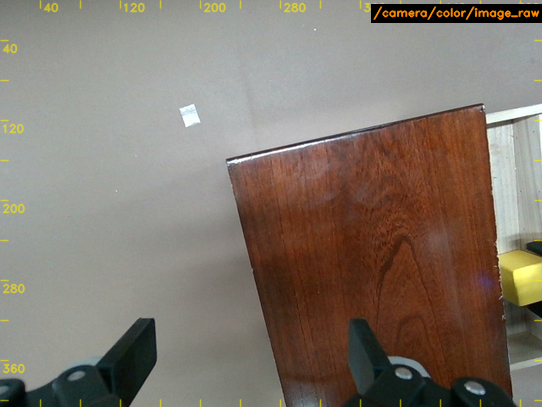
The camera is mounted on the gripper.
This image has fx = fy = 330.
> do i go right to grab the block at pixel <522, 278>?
Yes
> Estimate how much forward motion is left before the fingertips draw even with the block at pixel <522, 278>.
About 22.8 cm
